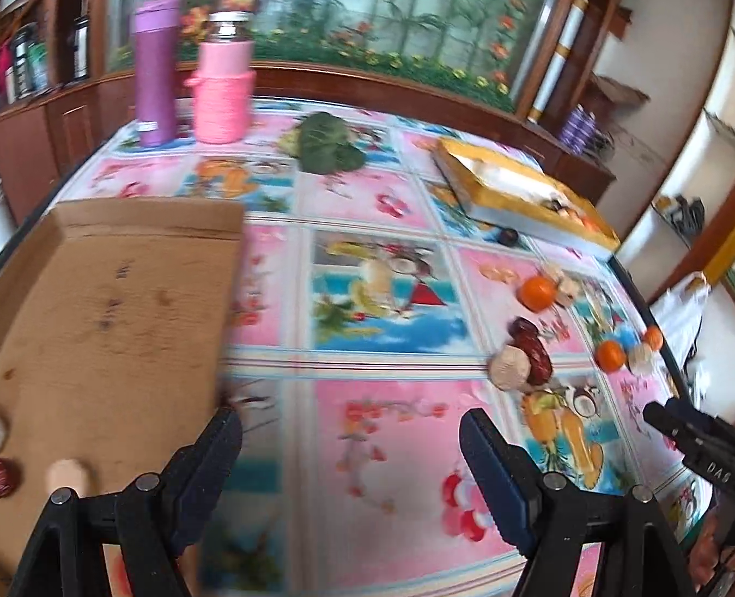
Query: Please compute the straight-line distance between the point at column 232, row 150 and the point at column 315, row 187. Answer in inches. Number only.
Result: 5.5
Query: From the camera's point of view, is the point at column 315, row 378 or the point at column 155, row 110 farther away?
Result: point at column 155, row 110
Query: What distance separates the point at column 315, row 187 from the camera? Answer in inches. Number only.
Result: 13.9
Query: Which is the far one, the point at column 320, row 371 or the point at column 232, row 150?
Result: point at column 232, row 150
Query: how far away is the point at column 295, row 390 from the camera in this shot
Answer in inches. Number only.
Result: 7.6
